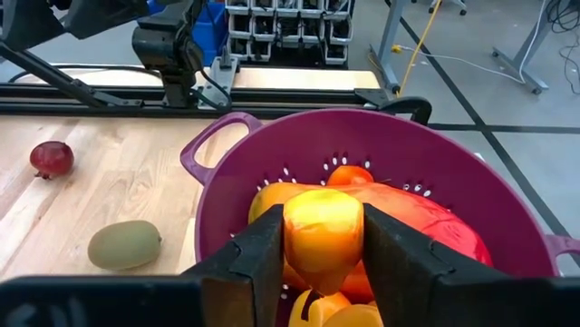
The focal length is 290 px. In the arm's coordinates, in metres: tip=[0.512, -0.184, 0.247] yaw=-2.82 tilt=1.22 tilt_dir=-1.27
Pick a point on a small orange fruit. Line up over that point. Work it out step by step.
Small orange fruit: pixel (323, 231)
Spot straight below the gripper: (320, 213)
Gap right in the image ≈ -0.002 m
Gap up in the image ≈ -0.018 m
Image right, in the arm's axes = (cos(yaw), sin(yaw)) = (cos(-2.82), sin(-2.82)) = (-0.949, -0.316)
Image up, in the arm's axes = (-sin(yaw), cos(yaw)) = (0.316, -0.949)
Move = gap right * image right + gap up * image up = -0.002 * (-0.949, -0.316) + (-0.018) * (0.316, -0.949) = (-0.004, 0.018) m
New position = tip + move = (0.512, -0.184) + (-0.004, 0.018) = (0.508, -0.166) m
Length of the move = sqrt((-0.004)^2 + 0.018^2) = 0.018 m
Already lined up (within 0.02 m)? 0.018 < 0.02, so yes
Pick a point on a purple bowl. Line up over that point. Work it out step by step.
Purple bowl: pixel (435, 182)
Spot straight below the gripper: (320, 213)
Gap right in the image ≈ 0.077 m
Gap up in the image ≈ 0.054 m
Image right, in the arm's axes = (cos(yaw), sin(yaw)) = (cos(-2.82), sin(-2.82)) = (-0.949, -0.316)
Image up, in the arm's axes = (-sin(yaw), cos(yaw)) = (0.316, -0.949)
Move = gap right * image right + gap up * image up = 0.077 * (-0.949, -0.316) + 0.054 * (0.316, -0.949) = (-0.056, -0.076) m
New position = tip + move = (0.512, -0.184) + (-0.056, -0.076) = (0.456, -0.260) m
Length of the move = sqrt((-0.056)^2 + (-0.076)^2) = 0.094 m
Already lined up (within 0.02 m)? 0.094 >= 0.02, so no
